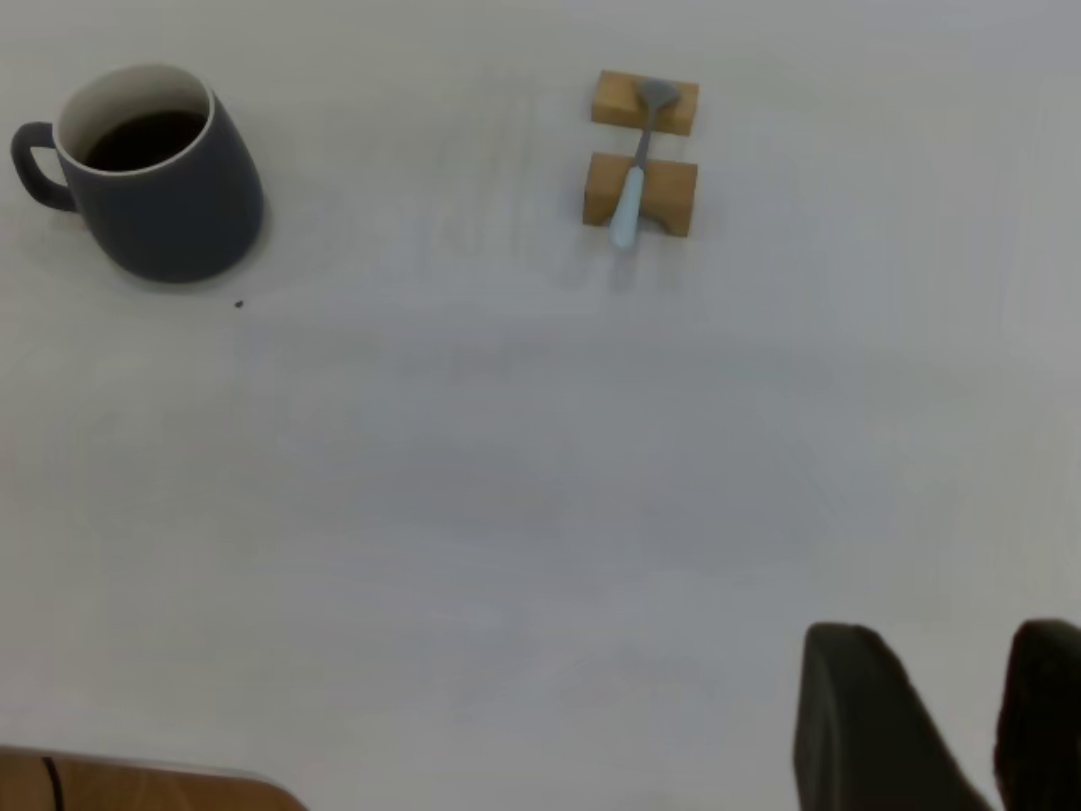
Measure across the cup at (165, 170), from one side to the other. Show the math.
Physical size ≈ 8.8 cm
Edge pixels: (87, 221), (233, 127)
Size in pixels = √((233 − 87)² + (221 − 127)²) = 174 px
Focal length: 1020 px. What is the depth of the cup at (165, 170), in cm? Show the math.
Distance from the camera = focal length × physical size / size in pixels = 1020 × 8.8 / 174 = 51.6 cm
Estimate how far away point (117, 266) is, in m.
0.571
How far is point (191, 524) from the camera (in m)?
0.498
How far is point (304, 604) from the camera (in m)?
0.480
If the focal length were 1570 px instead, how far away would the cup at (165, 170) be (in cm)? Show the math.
Distance from the camera = focal length × physical size / size in pixels = 1570 × 8.8 / 174 = 79.4 cm
